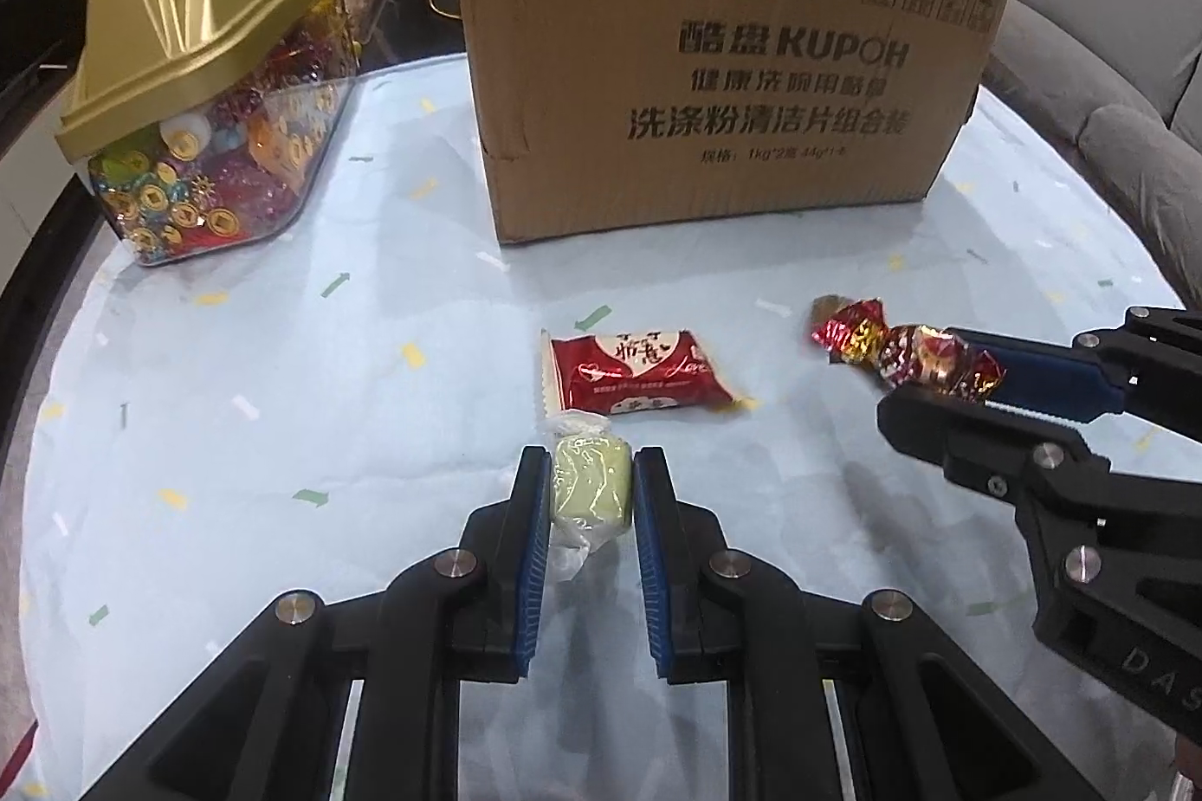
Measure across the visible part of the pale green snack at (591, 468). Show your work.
Real span ≈ 2.1 cm
Opposite edges: (590, 526), (593, 434)
Span in the image = √((593 − 590)² + (526 − 434)²) = 92 px
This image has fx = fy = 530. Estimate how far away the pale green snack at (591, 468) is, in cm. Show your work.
Distance from the camera = focal length × real span / span in the image = 530 × 2.1 / 92 = 12.1 cm
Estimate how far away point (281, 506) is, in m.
0.148
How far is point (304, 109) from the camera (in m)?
0.243
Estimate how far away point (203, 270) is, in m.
0.215
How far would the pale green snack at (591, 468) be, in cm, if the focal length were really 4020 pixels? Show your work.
Distance from the camera = focal length × real span / span in the image = 4020 × 2.1 / 92 = 91.8 cm
